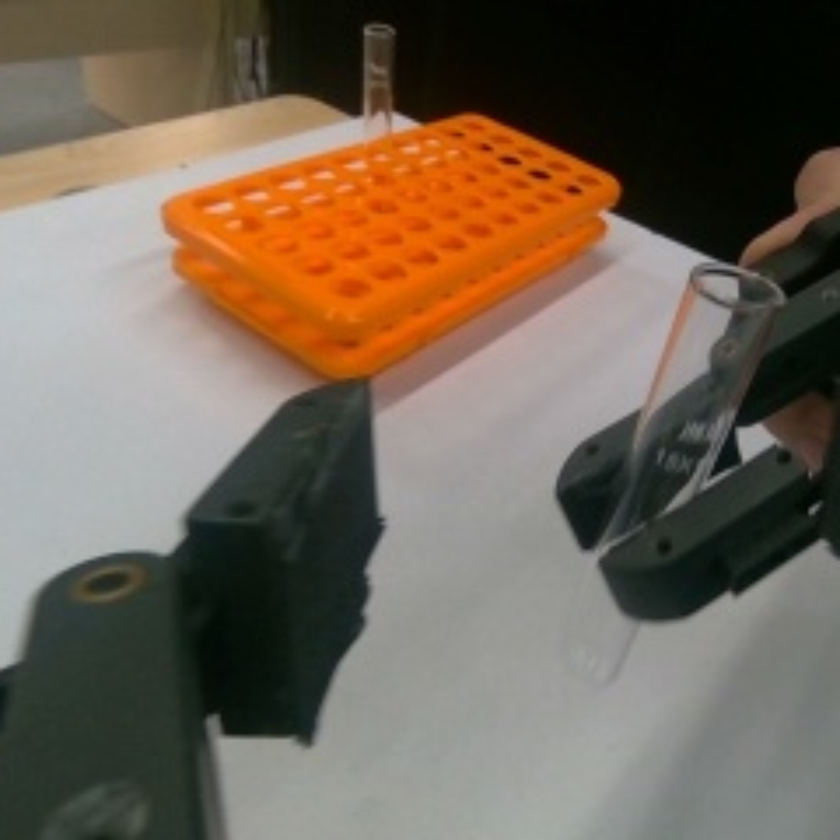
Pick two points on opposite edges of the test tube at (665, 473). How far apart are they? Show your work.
Real size: about 1.4 cm
Edges: (628, 458), (702, 489)
Size in pixels = sqrt((702 - 628)^2 + (489 - 458)^2) = 80 px
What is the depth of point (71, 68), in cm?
206.6
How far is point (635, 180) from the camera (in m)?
1.150
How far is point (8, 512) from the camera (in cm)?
26.5
